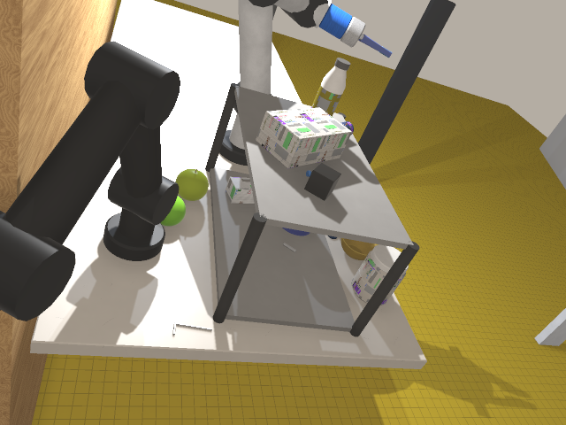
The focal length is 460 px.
what depth is the box near [302, 136] at
(in cm) No need to be exact. Say it as you would aloud.
Eighty-one centimetres
I'd like to know the distance between the bottle near [332, 87] and the box near [302, 136]. (in cm) No need to be exact. Say it as you would aloud.
Twenty centimetres
How far away does the block near [322, 181] sit from the point where this was shot (cm)? No need to be exact. Say it as you would aloud.
Seventy-eight centimetres
how much behind the spot at pixel [156, 160] is the jar near [375, 272]
(in cm) No need to be exact. Say it as you would aloud.
Twenty-two centimetres
